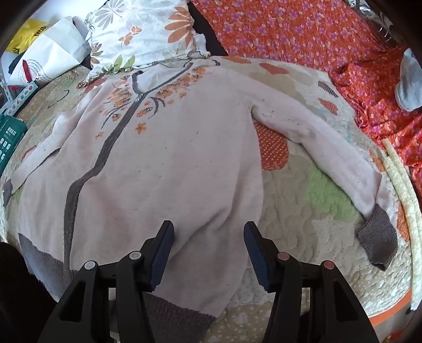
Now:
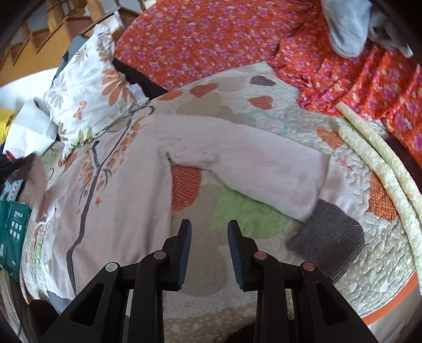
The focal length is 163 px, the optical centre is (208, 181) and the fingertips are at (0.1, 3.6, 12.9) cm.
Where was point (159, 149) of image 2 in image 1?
[240, 99]
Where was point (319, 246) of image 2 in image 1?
[375, 240]
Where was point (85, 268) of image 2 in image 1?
[100, 215]
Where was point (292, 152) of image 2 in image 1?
[356, 159]
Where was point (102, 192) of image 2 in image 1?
[148, 119]
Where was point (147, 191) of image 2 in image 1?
[235, 134]
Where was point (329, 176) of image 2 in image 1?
[381, 190]
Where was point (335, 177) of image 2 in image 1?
[384, 192]
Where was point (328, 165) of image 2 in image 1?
[380, 181]
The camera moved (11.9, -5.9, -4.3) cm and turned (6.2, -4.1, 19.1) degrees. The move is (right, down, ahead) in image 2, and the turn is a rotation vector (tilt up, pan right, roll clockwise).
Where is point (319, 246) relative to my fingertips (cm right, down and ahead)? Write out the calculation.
Match in image 1: (375, 240)
Lens distortion: too large to triangulate
Depth by eye ≈ 13.4 cm
Right of the camera ≈ 12.0 cm
Down from the camera ≈ 7.0 cm
Offset = (right, down, depth) − fingertips = (12.0, 7.0, 13.4) − (0.1, 3.6, 12.9) = (11.9, 3.4, 0.5) cm
Would the fingertips close on that exact spot? no
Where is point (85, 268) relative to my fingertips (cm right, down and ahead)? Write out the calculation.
Match in image 1: (100, 215)
Lens distortion: too large to triangulate
Depth by eye ≈ 18.1 cm
Right of the camera ≈ -20.2 cm
Down from the camera ≈ 14.3 cm
Offset = (right, down, depth) − fingertips = (-20.2, 14.3, 18.1) − (0.1, 3.6, 12.9) = (-20.3, 10.7, 5.2) cm
Would the fingertips close on that exact spot? no
